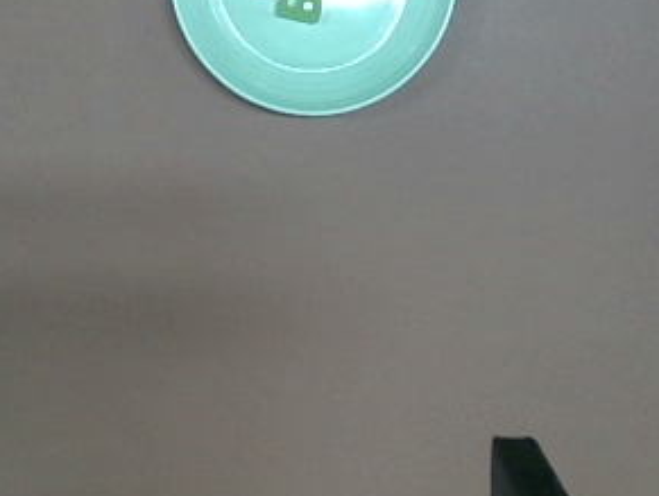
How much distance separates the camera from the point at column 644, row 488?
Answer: 69.3 cm.
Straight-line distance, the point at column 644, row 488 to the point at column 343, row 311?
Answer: Just about 26.4 cm.
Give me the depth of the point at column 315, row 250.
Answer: Approximately 64.6 cm.
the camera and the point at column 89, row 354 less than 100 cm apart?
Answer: yes
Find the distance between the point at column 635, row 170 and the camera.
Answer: I'd say 64.5 cm.
